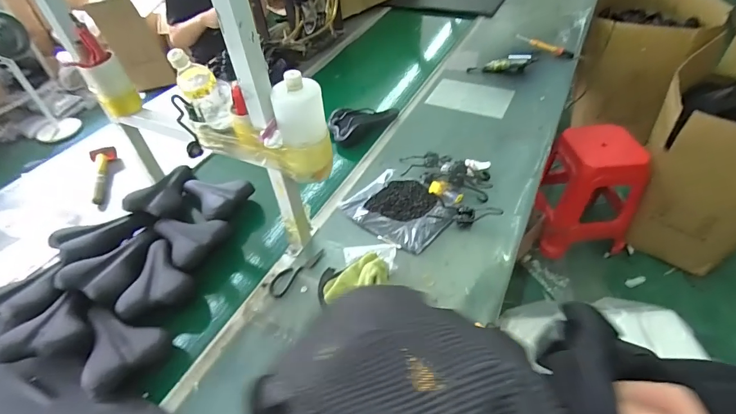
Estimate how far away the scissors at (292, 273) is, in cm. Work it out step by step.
Edge pixels: (272, 297), (323, 248)
True size across the view: about 17.7 cm
Apparent size = sqrt((323 - 272)^2 + (297 - 248)^2) = 71 px
Focal length: about 390 px
Distance from the camera = focal length * true size / apparent size = 390 * 17.7 / 71 = 97.2 cm
